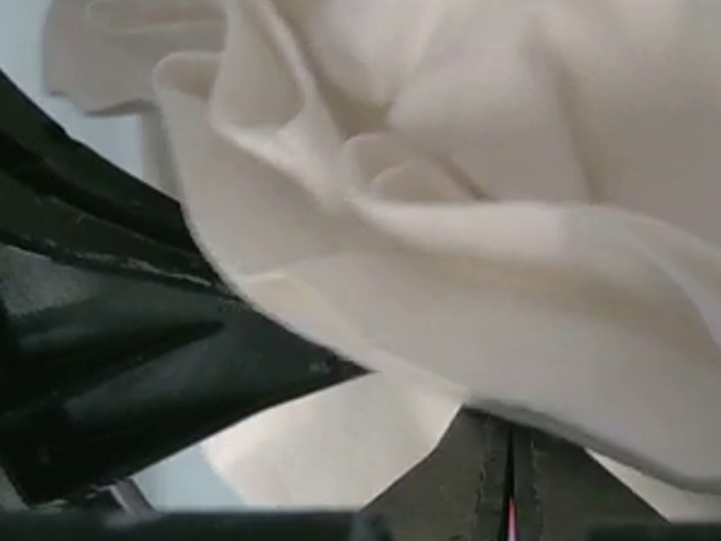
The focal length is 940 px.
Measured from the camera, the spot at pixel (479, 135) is 186 millimetres away.
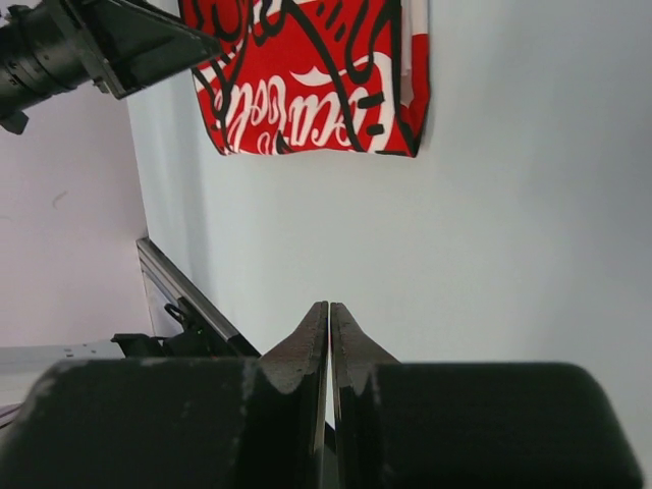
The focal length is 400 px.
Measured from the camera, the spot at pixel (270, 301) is 472 millimetres away.
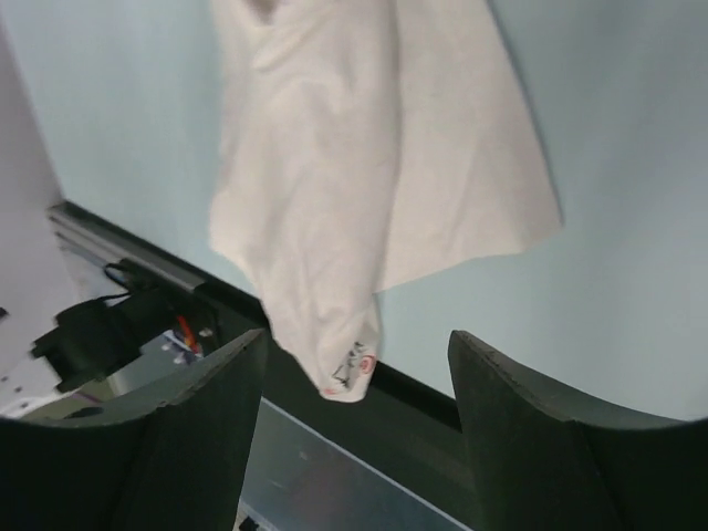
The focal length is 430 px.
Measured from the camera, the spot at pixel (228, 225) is 439 millimetres away.
